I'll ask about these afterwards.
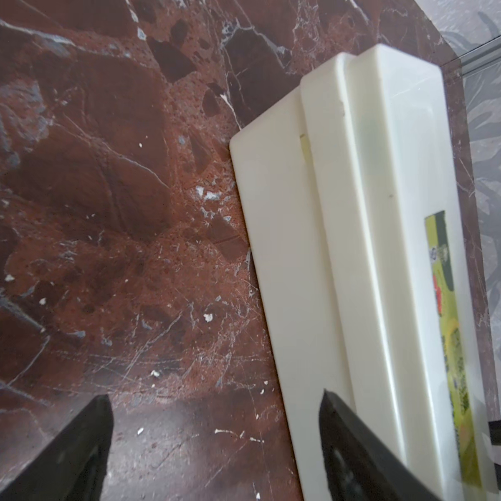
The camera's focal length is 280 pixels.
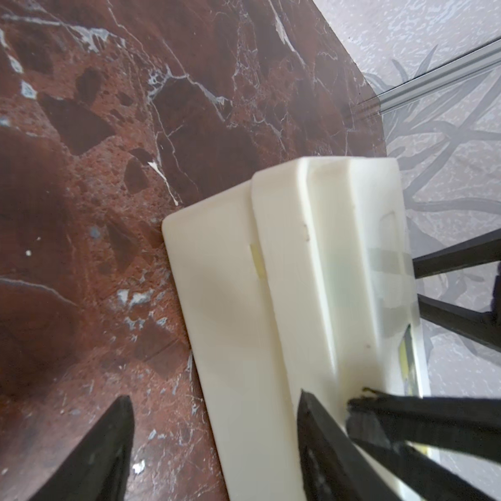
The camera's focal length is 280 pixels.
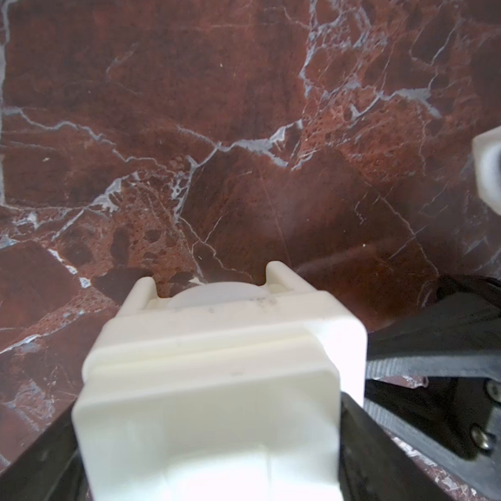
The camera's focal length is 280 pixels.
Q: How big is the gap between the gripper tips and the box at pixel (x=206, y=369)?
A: Close to 0.024 m.
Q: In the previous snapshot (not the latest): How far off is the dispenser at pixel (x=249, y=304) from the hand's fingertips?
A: About 0.039 m.
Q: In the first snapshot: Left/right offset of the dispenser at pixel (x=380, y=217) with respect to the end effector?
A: Just about 0.070 m right.
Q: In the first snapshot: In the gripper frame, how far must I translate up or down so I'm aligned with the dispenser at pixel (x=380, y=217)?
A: Nudge it 0.045 m up.
